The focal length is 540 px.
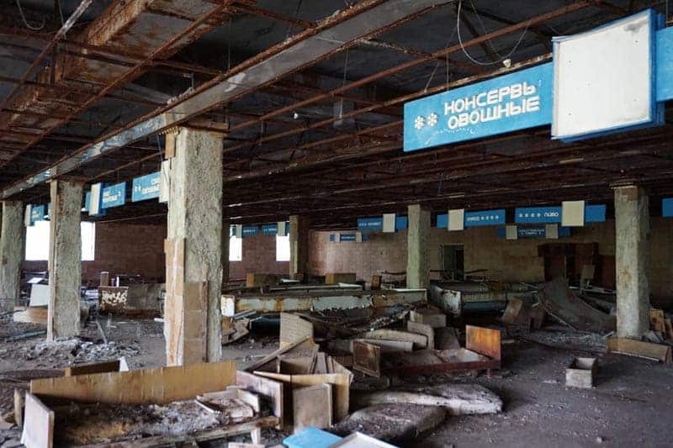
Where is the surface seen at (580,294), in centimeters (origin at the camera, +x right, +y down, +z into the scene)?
(806, 234, 1792)

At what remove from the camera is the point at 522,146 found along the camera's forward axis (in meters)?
9.73

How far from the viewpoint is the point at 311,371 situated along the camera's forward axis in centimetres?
789

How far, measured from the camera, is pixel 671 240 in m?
19.5

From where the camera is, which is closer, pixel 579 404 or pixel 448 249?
pixel 579 404

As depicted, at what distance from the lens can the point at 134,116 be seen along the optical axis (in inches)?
372

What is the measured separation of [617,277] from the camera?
13.3 meters

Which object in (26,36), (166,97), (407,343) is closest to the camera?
(26,36)

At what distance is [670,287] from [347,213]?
493 inches

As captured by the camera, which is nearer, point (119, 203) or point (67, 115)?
point (67, 115)

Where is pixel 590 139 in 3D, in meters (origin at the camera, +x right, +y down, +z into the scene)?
(4.16, -1.38, 8.85)

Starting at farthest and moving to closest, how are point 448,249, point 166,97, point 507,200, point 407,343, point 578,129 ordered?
point 448,249 → point 507,200 → point 407,343 → point 166,97 → point 578,129

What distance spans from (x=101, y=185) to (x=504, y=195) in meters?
11.3

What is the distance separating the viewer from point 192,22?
4.61 metres

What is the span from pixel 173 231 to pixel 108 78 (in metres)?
2.37

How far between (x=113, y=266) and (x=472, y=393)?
26926 mm

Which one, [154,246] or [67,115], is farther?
[154,246]

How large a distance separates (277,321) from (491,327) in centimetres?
626

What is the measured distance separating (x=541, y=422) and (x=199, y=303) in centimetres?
497

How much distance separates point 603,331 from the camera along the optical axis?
15.1 meters

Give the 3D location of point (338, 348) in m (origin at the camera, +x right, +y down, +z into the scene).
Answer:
(0.04, 2.29, 9.96)

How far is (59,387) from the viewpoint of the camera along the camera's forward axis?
5793mm

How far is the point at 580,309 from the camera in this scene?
1617 cm
